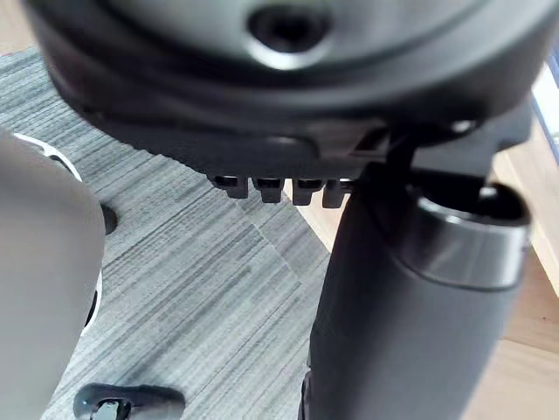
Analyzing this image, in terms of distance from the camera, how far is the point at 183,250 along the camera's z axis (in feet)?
1.814

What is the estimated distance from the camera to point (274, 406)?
0.615 metres

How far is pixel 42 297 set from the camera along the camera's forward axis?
135mm

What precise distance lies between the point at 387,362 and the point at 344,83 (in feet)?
0.167

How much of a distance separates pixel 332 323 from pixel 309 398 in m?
0.032

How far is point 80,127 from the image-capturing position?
19.21 inches

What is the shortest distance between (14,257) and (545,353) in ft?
2.013

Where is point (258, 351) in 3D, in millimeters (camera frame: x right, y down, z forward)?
(-74, 299, 610)

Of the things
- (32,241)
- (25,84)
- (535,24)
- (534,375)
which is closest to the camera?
(535,24)

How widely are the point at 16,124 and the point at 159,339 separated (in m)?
0.469

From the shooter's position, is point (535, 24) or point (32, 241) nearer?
point (535, 24)

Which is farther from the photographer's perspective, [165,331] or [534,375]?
[165,331]

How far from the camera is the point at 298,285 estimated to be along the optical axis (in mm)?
664

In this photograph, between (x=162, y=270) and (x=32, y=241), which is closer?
(x=32, y=241)

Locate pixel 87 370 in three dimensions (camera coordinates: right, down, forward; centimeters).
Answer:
(-37.2, 27.0, 47.4)

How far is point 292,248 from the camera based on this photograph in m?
0.661

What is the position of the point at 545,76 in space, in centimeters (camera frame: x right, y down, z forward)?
(25.2, -14.5, 25.1)

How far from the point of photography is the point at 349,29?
3.5 cm

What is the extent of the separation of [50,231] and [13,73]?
54.7cm

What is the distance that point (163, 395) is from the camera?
1.704 ft

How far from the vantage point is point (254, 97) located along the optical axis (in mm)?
41

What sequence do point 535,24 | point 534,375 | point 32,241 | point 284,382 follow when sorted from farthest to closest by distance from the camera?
1. point 284,382
2. point 534,375
3. point 32,241
4. point 535,24

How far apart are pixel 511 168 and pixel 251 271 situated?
19.72 inches
